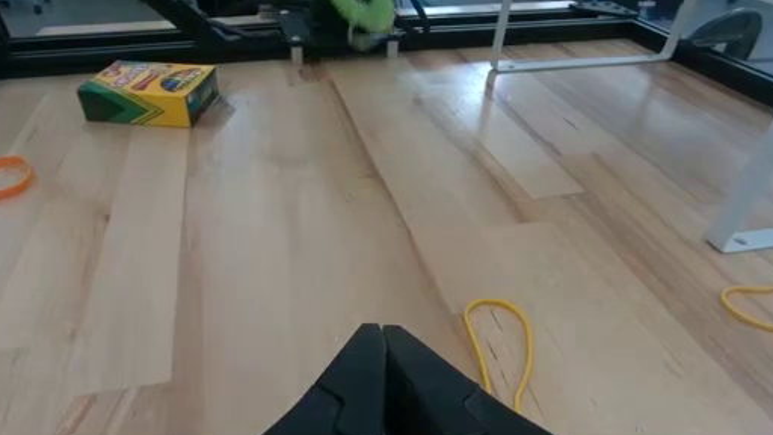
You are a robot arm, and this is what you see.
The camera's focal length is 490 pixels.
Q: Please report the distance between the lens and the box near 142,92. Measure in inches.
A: approximately 15.8in
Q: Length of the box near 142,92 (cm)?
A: approximately 11.2cm
